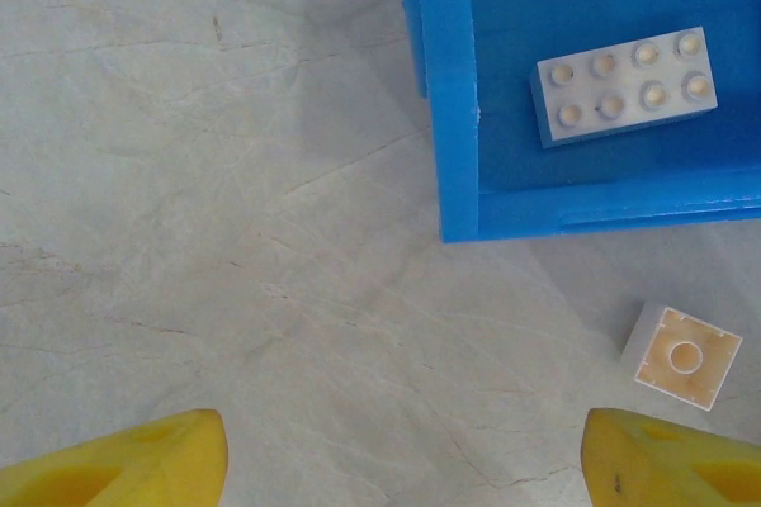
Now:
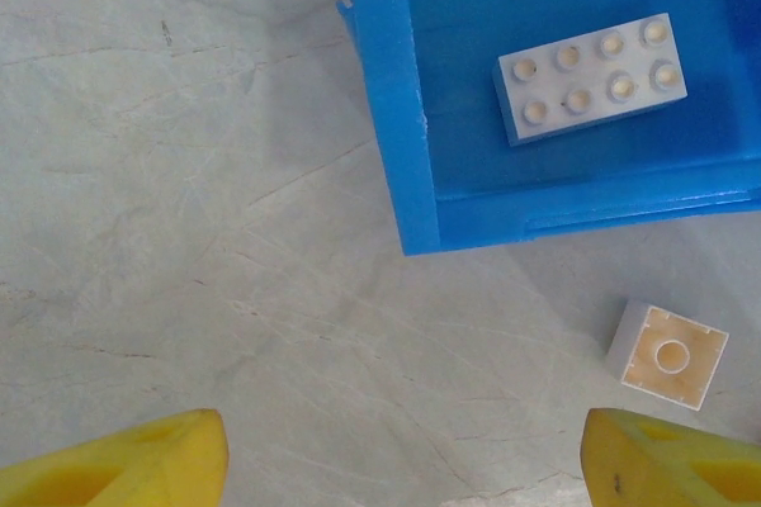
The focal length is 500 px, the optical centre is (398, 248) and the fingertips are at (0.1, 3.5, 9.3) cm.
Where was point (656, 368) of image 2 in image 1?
[669, 368]
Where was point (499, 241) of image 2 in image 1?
[534, 234]
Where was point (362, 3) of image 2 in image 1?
[428, 2]
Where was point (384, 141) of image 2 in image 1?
[440, 128]
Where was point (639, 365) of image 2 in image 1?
[653, 364]
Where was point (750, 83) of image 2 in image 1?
out of view
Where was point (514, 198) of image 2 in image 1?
[547, 193]
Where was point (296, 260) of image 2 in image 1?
[327, 248]
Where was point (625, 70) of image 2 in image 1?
[659, 79]
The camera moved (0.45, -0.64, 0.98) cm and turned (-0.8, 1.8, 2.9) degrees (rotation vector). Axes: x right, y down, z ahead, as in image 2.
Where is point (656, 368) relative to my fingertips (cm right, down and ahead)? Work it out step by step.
Match in image 1: (669, 368)
Lens distortion: small
Without the rotation = (669, 368) rotated by (0.8, -1.8, -2.9) degrees = (654, 346)
Disparity in y = 346 - 368 = -22 px
Pixels from centre = 346 - 248 = 98 px
Depth = (focal length * move down - pixels from centre * move ahead) / disparity = (500 * (-0.64) - 98 * 0.98) / (-22) = (-320 - 96.04) / (-22) = -416.04 / (-22) = 18.9 cm
Right of the camera ~ 9.9 cm
Down from the camera ~ 4.6 cm
From the fingertips = (right, down, depth) - fingertips = (9.9, 4.6, 18.9) - (0.1, 3.5, 9.3) = (9.8, 1.1, 9.6) cm
Between the fingers? no
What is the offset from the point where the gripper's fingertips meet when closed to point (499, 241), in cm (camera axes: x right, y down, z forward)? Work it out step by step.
Match in image 1: (534, 234)
Lens distortion: small
Without the rotation = (534, 234) rotated by (0.8, -1.8, -2.9) degrees = (516, 221)
Disparity in y = 221 - 241 = -20 px
Pixels from centre = 221 - 248 = -27 px
Depth = (focal length * move down - pixels from centre * move ahead) / disparity = (500 * (-0.64) - (-27) * 0.98) / (-20) = (-320 - (-26.46)) / (-20) = -293.54 / (-20) = 14.7 cm
Right of the camera = (x - centre x) * depth / focal length = (499 - 398) * 14.7 / 500 = 3.0 cm
Down from the camera = (y - centre y) * depth / focal length = (241 - 248) * 14.7 / 500 = -0.2 cm
From the fingertips = (right, down, depth) - fingertips = (3.0, -0.2, 14.7) - (0.1, 3.5, 9.3) = (2.9, -3.7, 5.4) cm
Between the fingers? no
